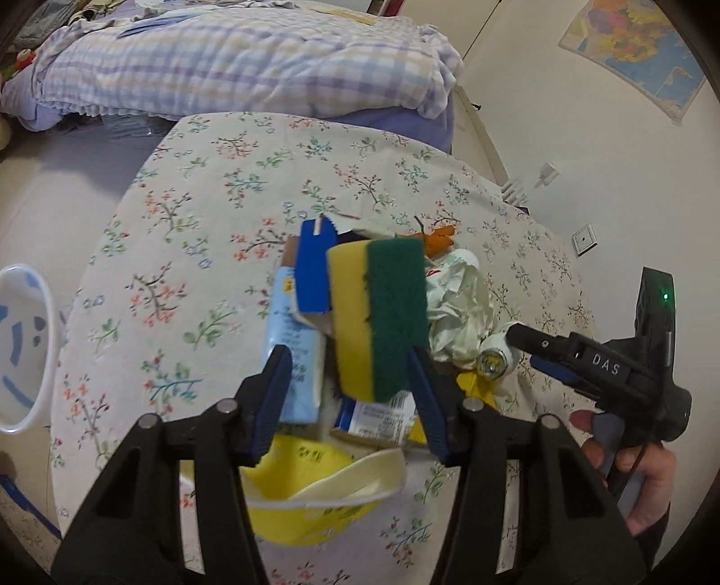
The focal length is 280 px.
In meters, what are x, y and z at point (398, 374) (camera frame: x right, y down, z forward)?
(0.026, 0.049, 0.142)

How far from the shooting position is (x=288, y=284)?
163 mm

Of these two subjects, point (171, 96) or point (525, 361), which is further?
point (171, 96)

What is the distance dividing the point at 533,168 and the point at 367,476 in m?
1.336

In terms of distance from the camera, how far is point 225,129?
28.6 centimetres

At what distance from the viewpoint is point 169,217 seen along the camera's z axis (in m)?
0.215

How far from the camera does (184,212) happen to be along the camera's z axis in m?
0.221

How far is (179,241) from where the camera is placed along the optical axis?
0.677 ft

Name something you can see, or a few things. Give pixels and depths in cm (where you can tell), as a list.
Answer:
- bed (224, 59)
- white basket (22, 346)
- yellow bowl (296, 485)
- floral tablecloth (194, 193): 23.4 cm
- blue carton (311, 274): 15.0 cm

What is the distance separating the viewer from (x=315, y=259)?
0.153 meters

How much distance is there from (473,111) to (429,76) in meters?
1.911

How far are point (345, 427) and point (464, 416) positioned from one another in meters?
0.106

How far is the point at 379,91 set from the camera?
0.317 meters

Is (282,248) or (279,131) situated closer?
(282,248)

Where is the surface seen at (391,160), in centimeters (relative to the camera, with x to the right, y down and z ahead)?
(5.6, -16.3, 33.9)

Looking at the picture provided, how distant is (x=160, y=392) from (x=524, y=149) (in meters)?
1.548

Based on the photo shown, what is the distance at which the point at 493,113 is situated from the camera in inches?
56.04

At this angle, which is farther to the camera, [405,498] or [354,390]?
[405,498]
